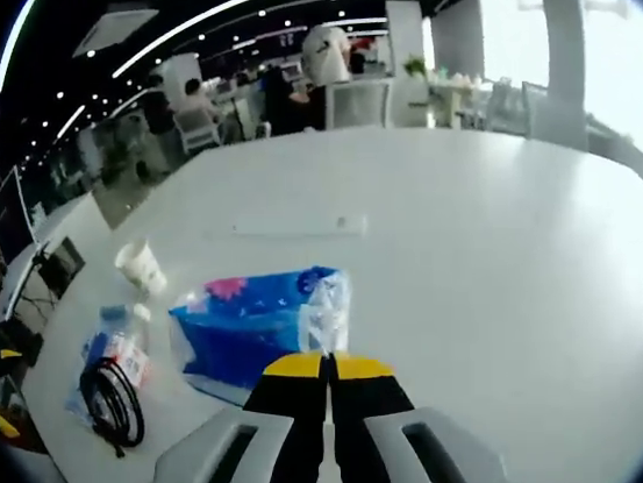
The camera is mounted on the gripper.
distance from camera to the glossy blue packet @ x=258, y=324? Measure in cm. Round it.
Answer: 12 centimetres
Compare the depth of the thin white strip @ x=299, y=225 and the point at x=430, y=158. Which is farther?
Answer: the point at x=430, y=158
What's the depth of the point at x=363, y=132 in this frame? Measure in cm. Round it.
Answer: 78 centimetres
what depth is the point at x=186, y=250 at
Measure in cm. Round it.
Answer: 41 centimetres
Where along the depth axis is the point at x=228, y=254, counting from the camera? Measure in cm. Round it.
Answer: 38 centimetres
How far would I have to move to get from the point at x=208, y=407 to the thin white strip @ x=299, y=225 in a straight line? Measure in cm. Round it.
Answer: 30 centimetres
